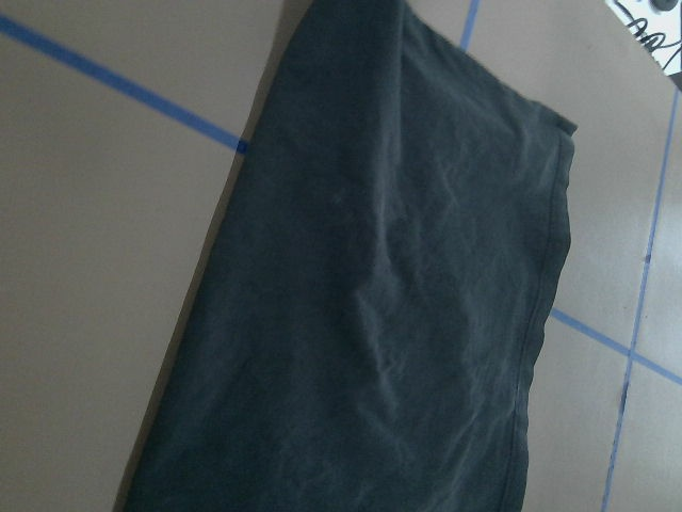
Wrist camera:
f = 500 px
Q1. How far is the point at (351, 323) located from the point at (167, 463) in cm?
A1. 15.3 centimetres.

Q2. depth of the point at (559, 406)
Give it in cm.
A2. 53.9 centimetres.

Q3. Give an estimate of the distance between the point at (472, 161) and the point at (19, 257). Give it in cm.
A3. 36.0 centimetres.

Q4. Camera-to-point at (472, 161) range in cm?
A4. 45.5 centimetres.

